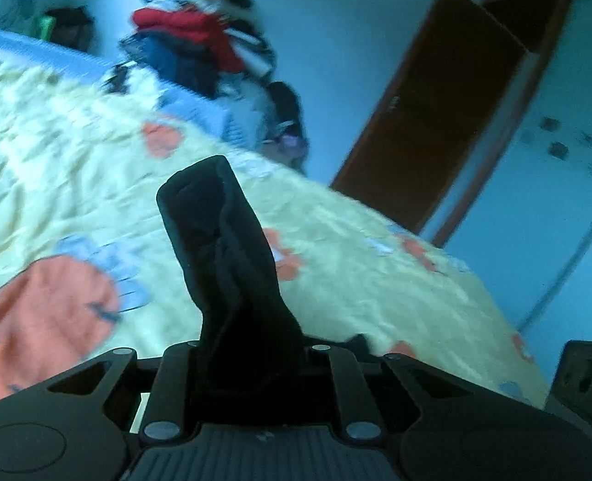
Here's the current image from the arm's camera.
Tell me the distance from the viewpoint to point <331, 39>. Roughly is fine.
~219 cm

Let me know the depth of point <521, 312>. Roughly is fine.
~100 cm

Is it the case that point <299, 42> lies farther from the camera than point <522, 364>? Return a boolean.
True

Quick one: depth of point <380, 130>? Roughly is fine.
~247 cm

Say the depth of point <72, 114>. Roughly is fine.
~48 cm

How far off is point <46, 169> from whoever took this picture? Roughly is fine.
~32 cm

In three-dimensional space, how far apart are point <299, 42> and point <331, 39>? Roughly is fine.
~24 cm

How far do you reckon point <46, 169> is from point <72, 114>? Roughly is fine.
~23 cm

